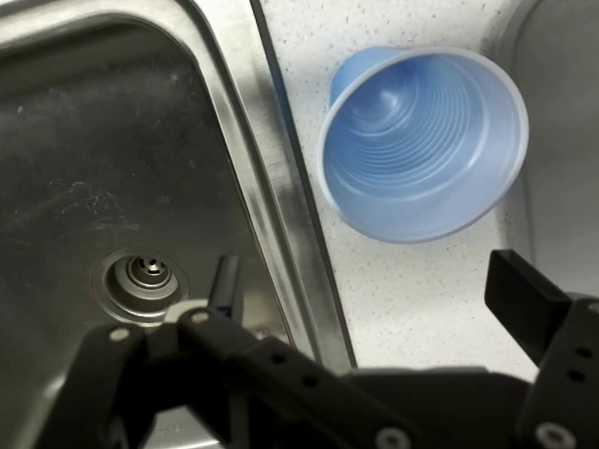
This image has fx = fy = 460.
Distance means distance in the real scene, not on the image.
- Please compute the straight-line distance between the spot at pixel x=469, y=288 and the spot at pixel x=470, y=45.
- I'd say 19.7 centimeters.
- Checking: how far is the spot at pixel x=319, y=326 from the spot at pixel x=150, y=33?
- The distance is about 26.5 centimeters.
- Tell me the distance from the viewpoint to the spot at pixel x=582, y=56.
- 30.5 centimeters from the camera.
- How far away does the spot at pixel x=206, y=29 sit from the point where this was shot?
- The depth is 27.8 centimeters.
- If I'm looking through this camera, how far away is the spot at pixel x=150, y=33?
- 28.1 centimeters.
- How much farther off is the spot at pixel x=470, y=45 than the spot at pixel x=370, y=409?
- The spot at pixel x=470, y=45 is farther by 22.2 centimeters.
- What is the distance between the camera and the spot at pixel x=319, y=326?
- Roughly 40.2 centimeters.
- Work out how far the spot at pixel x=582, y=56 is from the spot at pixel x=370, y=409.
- Somewhere around 31.8 centimeters.
